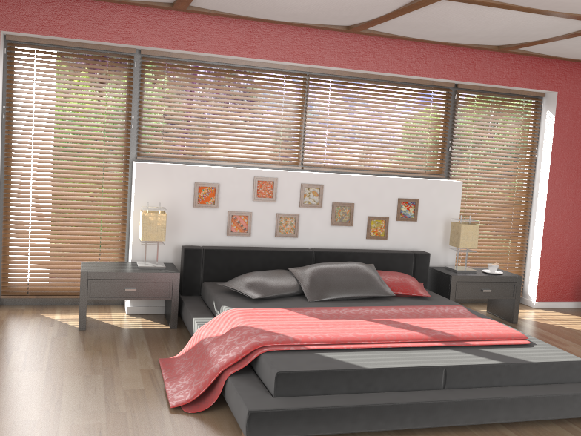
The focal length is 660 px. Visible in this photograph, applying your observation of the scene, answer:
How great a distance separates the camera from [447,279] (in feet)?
18.4

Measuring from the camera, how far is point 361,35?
5.62 meters

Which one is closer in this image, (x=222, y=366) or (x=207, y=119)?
(x=222, y=366)

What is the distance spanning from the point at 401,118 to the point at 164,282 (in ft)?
8.88

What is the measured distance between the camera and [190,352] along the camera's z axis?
4024 millimetres

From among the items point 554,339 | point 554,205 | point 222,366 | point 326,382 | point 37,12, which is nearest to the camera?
point 326,382

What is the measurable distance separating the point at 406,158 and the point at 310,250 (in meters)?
1.41

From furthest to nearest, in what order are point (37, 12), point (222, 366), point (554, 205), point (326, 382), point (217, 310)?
point (554, 205), point (37, 12), point (217, 310), point (222, 366), point (326, 382)

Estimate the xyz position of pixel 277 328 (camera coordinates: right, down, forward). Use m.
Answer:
(-0.07, 0.63, 3.76)

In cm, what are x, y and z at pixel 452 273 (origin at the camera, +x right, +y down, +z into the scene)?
(139, 47, 564)

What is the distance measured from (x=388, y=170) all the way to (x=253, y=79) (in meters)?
1.49

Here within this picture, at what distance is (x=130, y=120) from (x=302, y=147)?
58.8 inches

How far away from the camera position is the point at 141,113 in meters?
5.37

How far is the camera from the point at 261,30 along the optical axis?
17.6ft

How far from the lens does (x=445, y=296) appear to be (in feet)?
18.4

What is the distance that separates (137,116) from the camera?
17.5 ft

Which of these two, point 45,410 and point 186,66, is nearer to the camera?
point 45,410

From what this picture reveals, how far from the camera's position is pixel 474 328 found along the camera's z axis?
13.3 ft

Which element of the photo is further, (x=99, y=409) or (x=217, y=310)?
(x=217, y=310)

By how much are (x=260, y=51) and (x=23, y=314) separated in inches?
109

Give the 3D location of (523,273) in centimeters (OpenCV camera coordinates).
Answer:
(233, 56, 659)

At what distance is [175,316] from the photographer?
4868mm

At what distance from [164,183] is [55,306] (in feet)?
4.38
